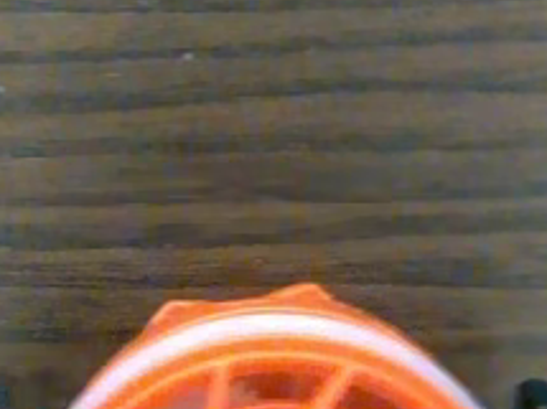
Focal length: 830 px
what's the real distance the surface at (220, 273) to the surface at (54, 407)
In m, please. Best guess: 0.026 m.
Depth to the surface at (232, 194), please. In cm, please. 10.3 cm, roughly.
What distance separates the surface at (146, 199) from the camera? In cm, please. Approximately 10.2 cm.
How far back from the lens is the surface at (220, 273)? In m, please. I'd estimate 0.103 m.
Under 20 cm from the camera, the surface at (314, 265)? Yes.
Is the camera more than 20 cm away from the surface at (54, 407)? No.
